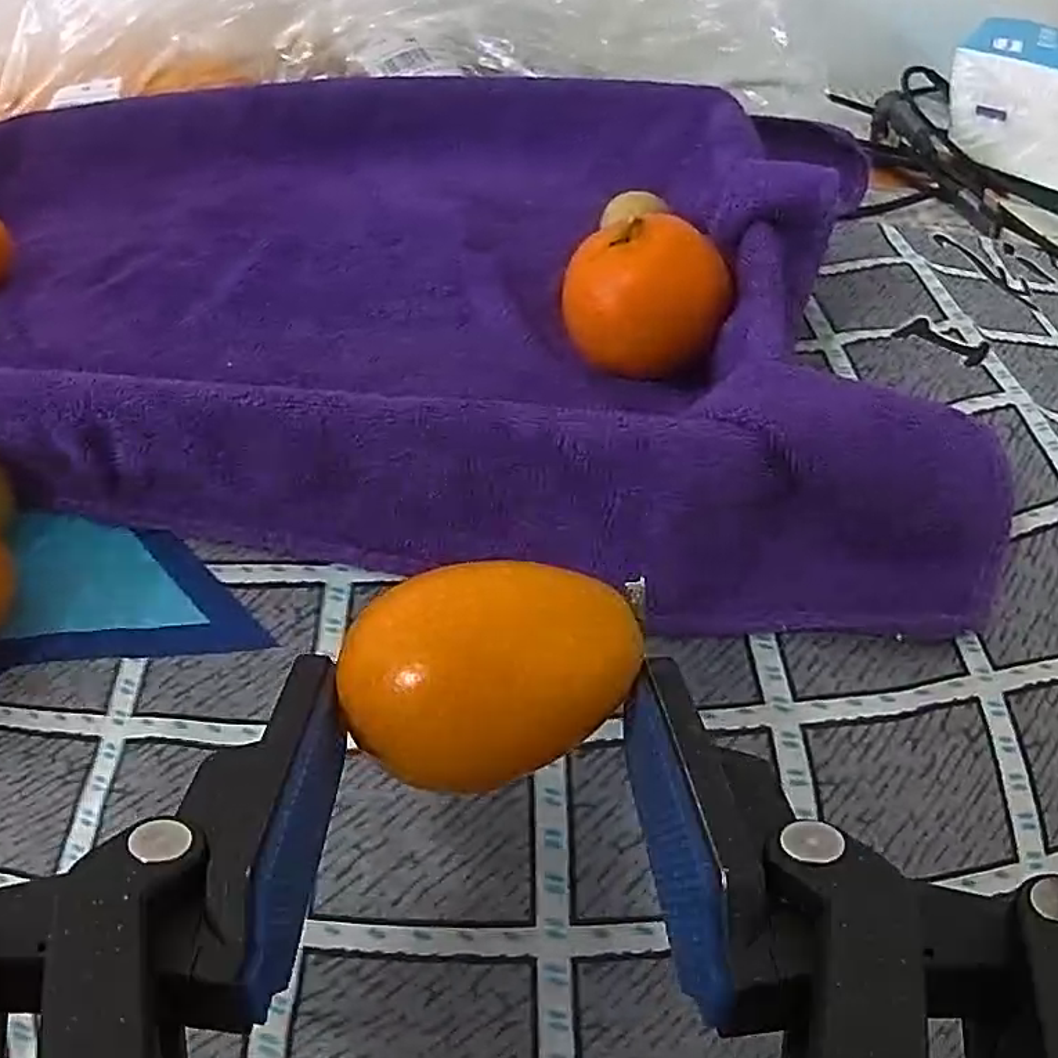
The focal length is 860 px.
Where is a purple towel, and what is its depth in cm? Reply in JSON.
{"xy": [332, 270], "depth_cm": 26.6}
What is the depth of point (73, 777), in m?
0.14
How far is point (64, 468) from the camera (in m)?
0.18
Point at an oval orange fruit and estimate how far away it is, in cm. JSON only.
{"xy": [491, 678], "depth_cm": 10.2}
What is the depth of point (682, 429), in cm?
15.2
